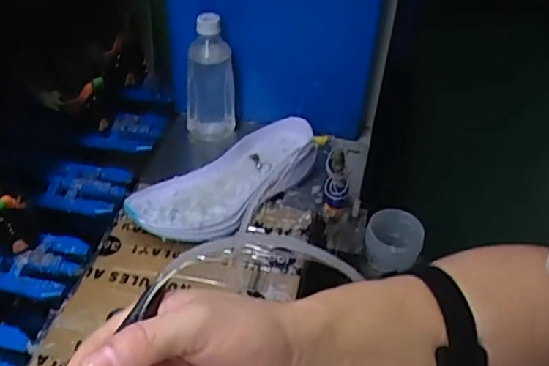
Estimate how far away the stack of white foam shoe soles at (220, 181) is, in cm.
69.0
